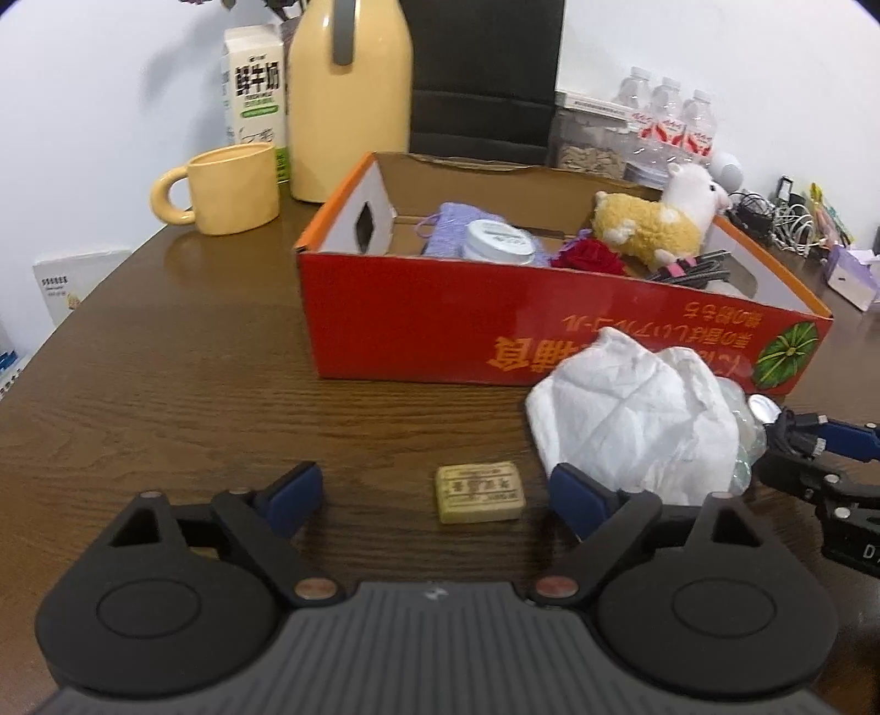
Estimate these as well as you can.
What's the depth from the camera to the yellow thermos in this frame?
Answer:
It's about 34.3 cm away.
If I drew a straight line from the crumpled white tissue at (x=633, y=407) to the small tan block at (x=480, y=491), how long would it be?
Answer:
My estimate is 6.6 cm.
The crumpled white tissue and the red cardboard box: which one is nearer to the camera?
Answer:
The crumpled white tissue, by the look of it.
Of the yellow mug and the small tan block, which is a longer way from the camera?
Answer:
The yellow mug is more distant.
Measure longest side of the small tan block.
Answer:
Best guess, 3.3 cm.
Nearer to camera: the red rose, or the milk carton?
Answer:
The red rose is nearer the lens.
